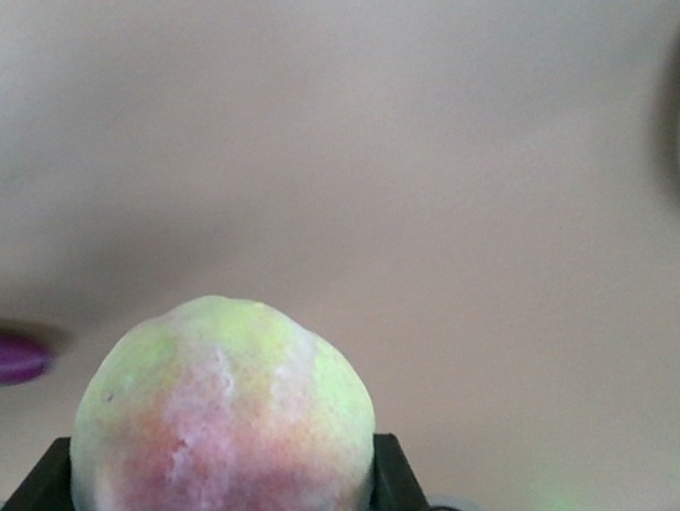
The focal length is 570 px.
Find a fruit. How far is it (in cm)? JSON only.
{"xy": [223, 439], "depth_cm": 11.9}
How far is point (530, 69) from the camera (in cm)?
33.5
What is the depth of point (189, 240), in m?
0.385
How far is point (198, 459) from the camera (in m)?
0.117
